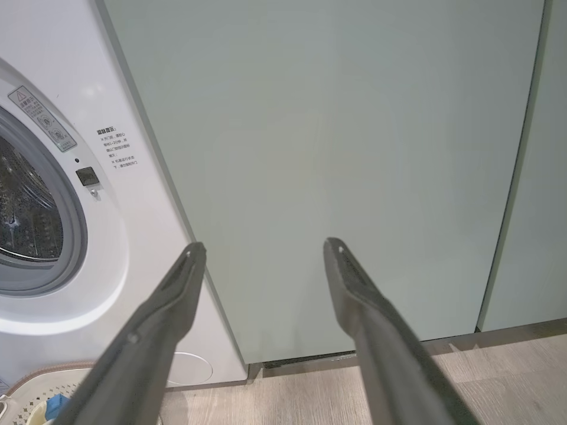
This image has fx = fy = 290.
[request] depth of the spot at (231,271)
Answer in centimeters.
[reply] That's 41.5 cm.
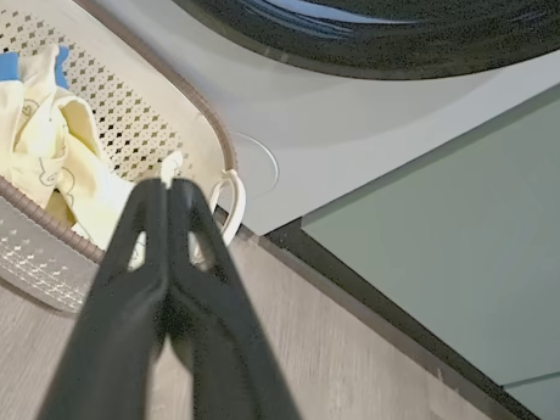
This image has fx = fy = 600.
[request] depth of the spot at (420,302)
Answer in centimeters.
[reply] That's 82.3 cm.
